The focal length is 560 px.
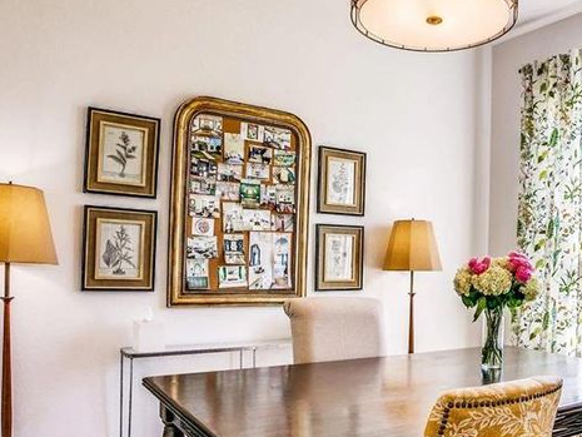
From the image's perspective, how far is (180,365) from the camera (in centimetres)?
342

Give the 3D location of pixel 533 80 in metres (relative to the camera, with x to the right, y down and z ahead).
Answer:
(1.83, -1.04, 4.03)

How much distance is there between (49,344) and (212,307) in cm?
84

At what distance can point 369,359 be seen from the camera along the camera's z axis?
2.46 m

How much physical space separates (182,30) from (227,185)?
0.92 m

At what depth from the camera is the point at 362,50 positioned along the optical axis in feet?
13.3

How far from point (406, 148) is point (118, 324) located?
7.69 feet

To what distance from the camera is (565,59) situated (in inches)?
149

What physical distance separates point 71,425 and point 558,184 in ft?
11.1

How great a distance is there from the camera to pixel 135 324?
3131 mm

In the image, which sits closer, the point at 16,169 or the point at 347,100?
the point at 16,169

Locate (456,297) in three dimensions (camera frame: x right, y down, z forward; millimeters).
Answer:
(1361, 647, 4392)

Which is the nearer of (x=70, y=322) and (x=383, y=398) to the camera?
(x=383, y=398)

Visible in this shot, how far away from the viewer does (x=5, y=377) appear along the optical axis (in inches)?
110

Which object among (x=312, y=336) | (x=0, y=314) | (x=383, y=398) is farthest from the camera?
(x=0, y=314)

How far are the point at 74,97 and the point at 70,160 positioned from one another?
34cm

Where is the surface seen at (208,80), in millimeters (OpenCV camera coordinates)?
(-461, -809, 3570)

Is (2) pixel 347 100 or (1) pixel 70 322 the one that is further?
(2) pixel 347 100

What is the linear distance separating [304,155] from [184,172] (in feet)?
2.58

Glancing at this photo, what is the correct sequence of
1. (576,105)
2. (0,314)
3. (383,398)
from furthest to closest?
(576,105), (0,314), (383,398)

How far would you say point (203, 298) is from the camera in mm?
3419

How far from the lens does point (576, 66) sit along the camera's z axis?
12.1 ft

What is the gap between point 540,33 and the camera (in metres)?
4.15
